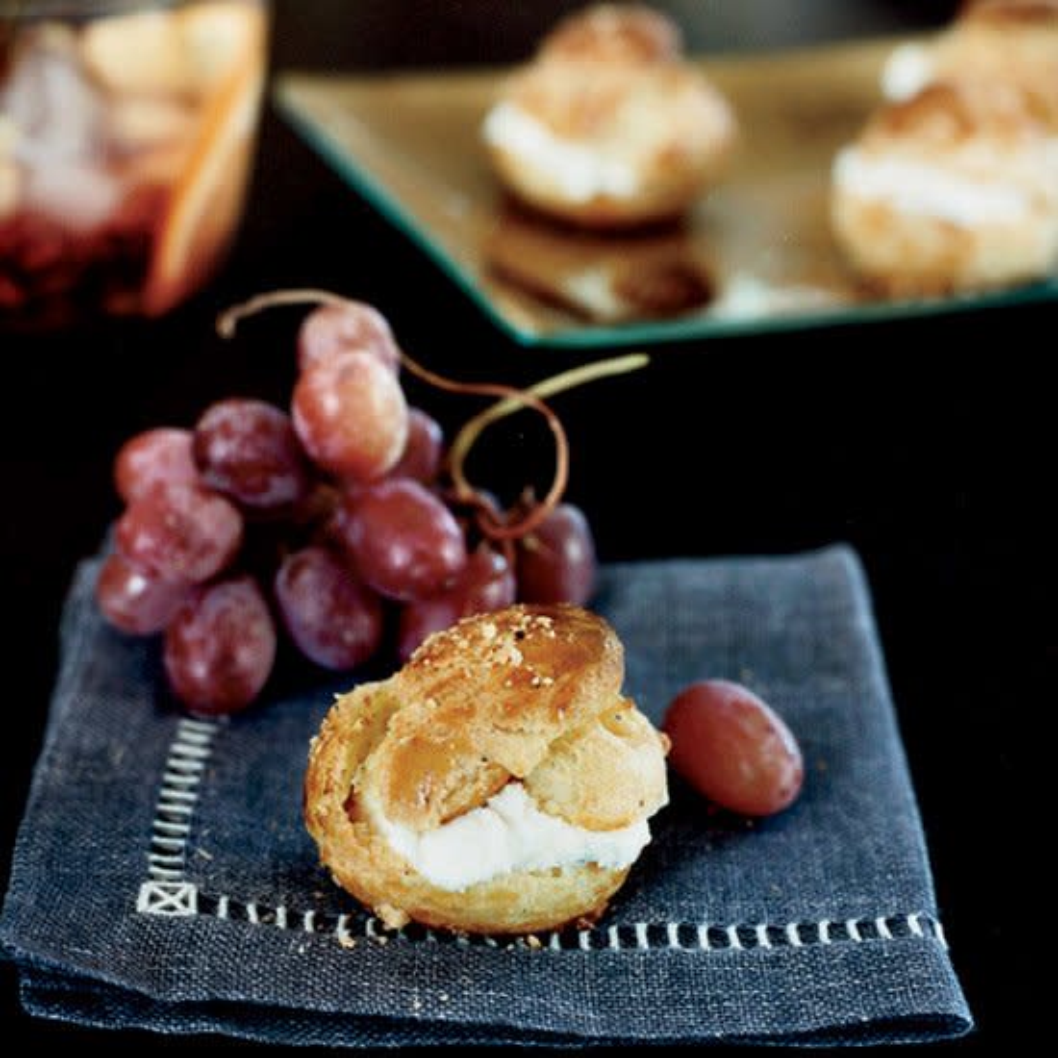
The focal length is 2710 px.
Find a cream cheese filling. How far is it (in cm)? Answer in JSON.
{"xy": [506, 841], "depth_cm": 41.8}
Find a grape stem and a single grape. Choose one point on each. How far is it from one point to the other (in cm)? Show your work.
Grape stem: at (479, 422), depth ≈ 48.6 cm
Single grape: at (220, 647), depth ≈ 47.3 cm
Difference across the image ≈ 6.0 cm
Depth difference = 48.6 − 47.3 = 1.3 cm
Distance = √(difference across the image² + depth difference²) = √(6.0² + 1.3²) = 6.1 cm
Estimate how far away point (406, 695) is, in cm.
43.1
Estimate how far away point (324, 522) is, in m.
0.49
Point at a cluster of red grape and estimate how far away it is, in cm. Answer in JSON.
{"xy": [320, 526], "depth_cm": 49.0}
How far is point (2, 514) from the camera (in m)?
0.56
